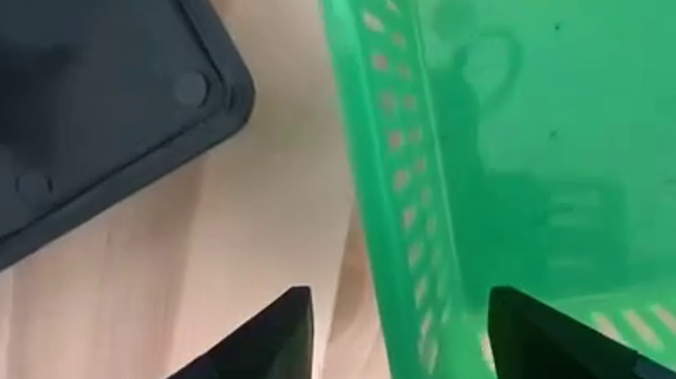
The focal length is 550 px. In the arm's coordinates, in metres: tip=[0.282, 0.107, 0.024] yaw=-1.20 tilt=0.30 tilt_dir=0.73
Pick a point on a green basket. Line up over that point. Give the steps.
Green basket: pixel (616, 66)
Where the gripper would land: (409, 306)
Error right in the picture ≈ 0.051 m
Error up in the picture ≈ 0.053 m
Picture right, in the arm's axes = (cos(yaw), sin(yaw)) = (cos(-1.20), sin(-1.20)) = (0.362, -0.932)
Picture up, in the arm's axes = (-sin(yaw), cos(yaw)) = (0.932, 0.362)
Move = error right * picture right + error up * picture up = 0.051 * (0.362, -0.932) + 0.053 * (0.932, 0.362) = (0.068, -0.028) m
Goal = tip + move = (0.282, 0.107) + (0.068, -0.028) = (0.350, 0.079) m
Distance to move = sqrt(0.068^2 + (-0.028)^2) = 0.074 m
Lined up before moving (within 0.02 m)? 0.074 >= 0.02, so no
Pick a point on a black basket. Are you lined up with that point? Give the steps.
Black basket: pixel (37, 77)
Where the gripper would land: (409, 306)
Error right in the picture ≈ -0.101 m
Error up in the picture ≈ 0.052 m
Picture right, in the arm's axes = (cos(yaw), sin(yaw)) = (cos(-1.20), sin(-1.20)) = (0.362, -0.932)
Picture up, in the arm's axes = (-sin(yaw), cos(yaw)) = (0.932, 0.362)
Move = error right * picture right + error up * picture up = -0.101 * (0.362, -0.932) + 0.052 * (0.932, 0.362) = (0.012, 0.113) m
Goal = tip + move = (0.282, 0.107) + (0.012, 0.113) = (0.294, 0.220) m
Distance to move = sqrt(0.012^2 + 0.113^2) = 0.114 m
Lined up (within 0.02 m)? 0.114 >= 0.02, so no
